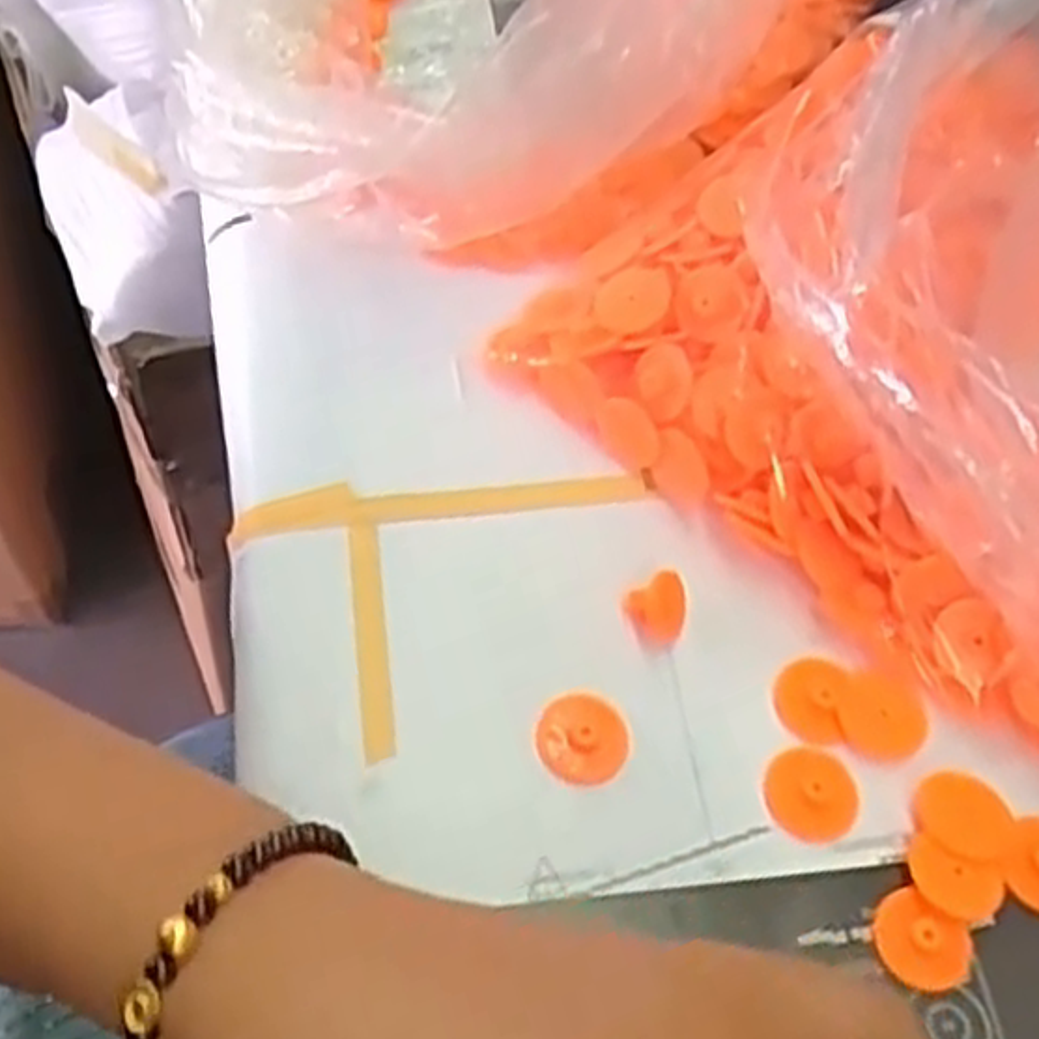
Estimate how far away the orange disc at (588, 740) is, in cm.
32.3
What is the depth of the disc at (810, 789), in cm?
31.4
